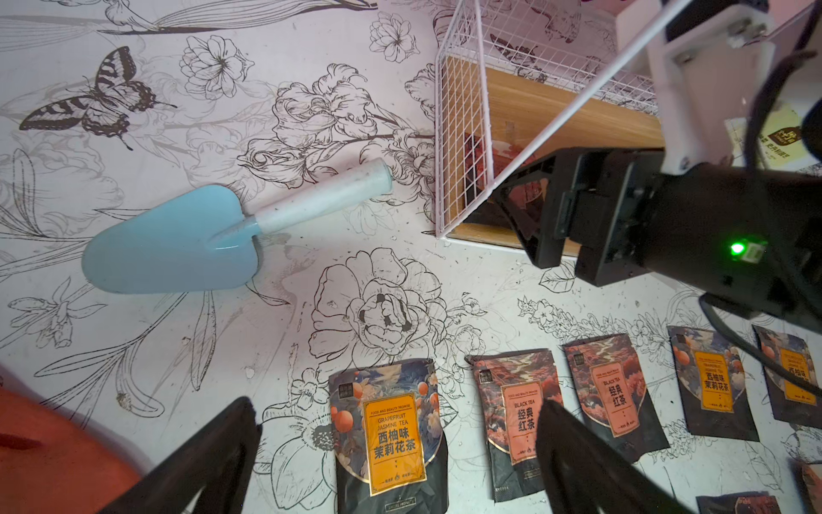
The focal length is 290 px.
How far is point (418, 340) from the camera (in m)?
0.220
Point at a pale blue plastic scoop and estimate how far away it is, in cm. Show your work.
Position in the image: (184, 247)
Edges: (232, 191), (246, 282)
Span in the image = √((246 − 232)² + (282 − 191)²) = 92 px
True span ≈ 6.4 cm
Depth = focal length × true span / span in the image = 290 × 6.4 / 92 = 20.2 cm
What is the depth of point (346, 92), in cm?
26.9
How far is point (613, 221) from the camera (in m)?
0.132
